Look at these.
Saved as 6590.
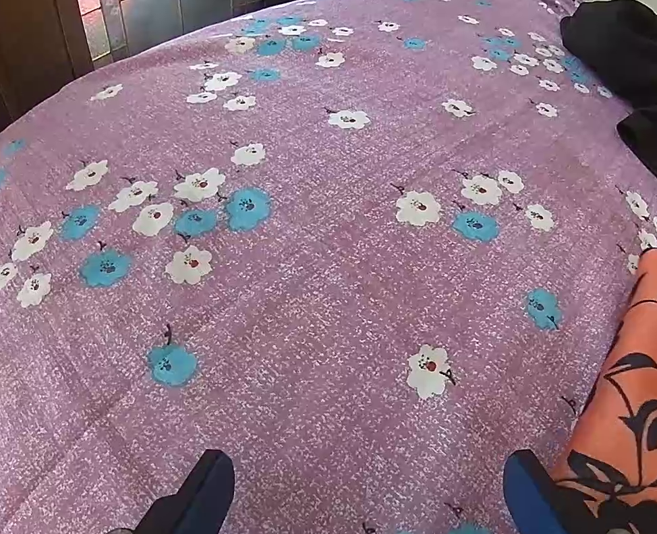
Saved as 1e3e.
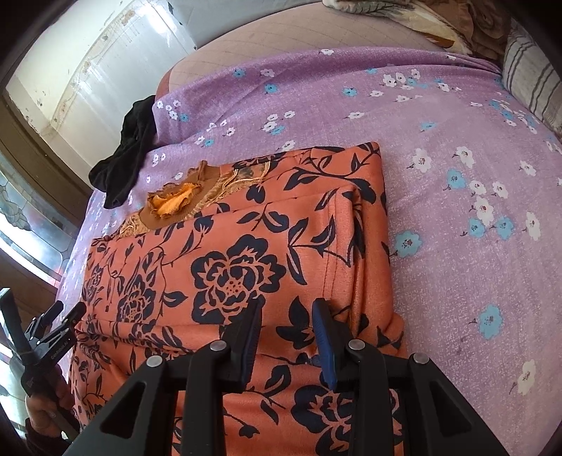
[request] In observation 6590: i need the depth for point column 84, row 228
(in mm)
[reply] 178
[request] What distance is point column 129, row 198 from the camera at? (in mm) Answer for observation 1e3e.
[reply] 391
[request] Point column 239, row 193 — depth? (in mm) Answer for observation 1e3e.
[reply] 202
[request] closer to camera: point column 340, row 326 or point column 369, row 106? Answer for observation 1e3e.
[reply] point column 340, row 326
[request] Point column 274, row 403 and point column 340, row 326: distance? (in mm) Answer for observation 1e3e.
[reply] 67
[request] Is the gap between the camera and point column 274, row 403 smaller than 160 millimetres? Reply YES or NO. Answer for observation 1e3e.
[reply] YES
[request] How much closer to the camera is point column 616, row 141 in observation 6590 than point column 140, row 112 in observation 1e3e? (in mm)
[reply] 136
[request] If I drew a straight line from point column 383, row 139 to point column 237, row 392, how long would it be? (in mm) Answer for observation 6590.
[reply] 162
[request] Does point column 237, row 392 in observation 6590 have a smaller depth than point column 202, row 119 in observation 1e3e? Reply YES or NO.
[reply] YES
